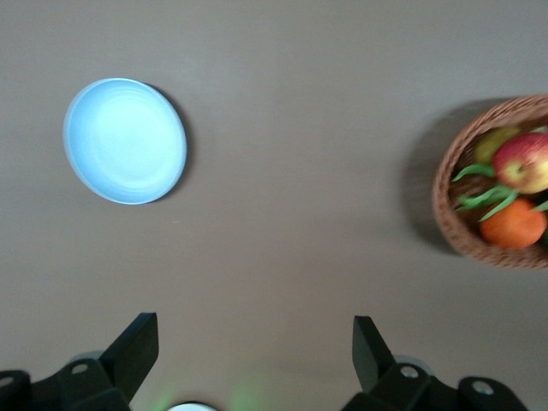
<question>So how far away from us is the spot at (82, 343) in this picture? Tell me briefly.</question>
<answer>Looking through the camera, the spot at (82, 343) is about 670 mm away.</answer>
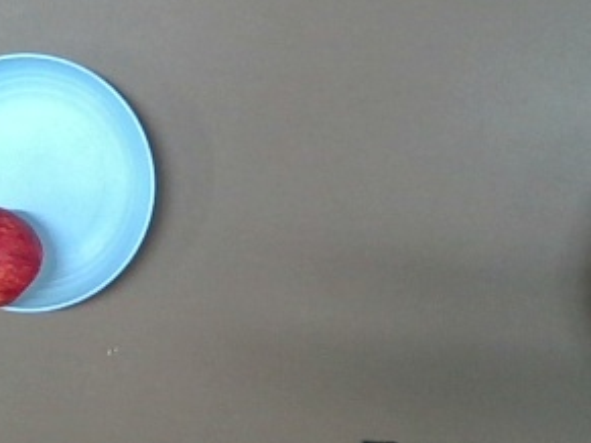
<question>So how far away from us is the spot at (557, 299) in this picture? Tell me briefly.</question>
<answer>Looking through the camera, the spot at (557, 299) is about 654 mm away.</answer>
